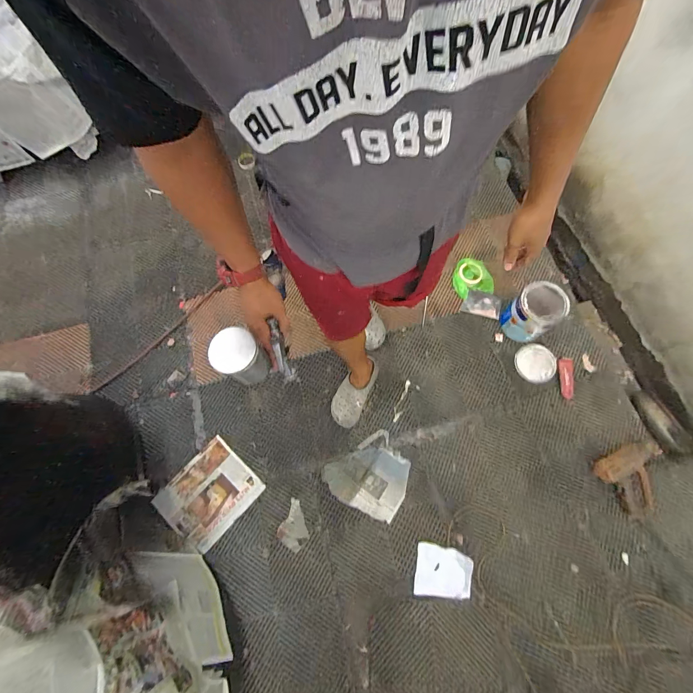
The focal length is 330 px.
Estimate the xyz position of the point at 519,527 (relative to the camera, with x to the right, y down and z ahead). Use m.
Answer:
(0.608, 0.637, 1.159)

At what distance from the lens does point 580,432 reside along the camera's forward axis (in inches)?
48.68

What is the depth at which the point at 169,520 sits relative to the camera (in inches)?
46.68

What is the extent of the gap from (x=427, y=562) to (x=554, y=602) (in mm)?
423

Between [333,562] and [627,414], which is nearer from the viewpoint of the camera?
[333,562]

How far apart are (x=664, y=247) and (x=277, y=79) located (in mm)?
1399

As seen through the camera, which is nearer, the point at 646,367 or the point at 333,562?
the point at 333,562

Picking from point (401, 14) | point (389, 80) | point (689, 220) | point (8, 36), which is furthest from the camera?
point (8, 36)

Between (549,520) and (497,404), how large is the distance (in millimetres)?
426

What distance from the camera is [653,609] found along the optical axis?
107.3 cm

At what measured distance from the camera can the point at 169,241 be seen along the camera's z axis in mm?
1541

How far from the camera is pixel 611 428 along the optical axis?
1.227m

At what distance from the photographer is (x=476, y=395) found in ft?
4.314

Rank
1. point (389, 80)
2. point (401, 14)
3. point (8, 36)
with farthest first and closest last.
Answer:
point (8, 36) > point (389, 80) > point (401, 14)

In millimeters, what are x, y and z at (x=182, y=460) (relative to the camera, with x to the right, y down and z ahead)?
(-617, 429, 1238)

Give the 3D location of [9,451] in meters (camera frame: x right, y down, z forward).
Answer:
(-0.614, 0.192, 0.597)

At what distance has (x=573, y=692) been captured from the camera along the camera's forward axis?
101.5 centimetres

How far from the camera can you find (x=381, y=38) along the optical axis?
0.668 feet

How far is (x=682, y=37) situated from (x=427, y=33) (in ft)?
4.412

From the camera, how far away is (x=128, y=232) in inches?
61.02

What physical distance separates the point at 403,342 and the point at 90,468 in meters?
1.087

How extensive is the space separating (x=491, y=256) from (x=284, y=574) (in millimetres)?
1489

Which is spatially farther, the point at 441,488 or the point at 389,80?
the point at 441,488
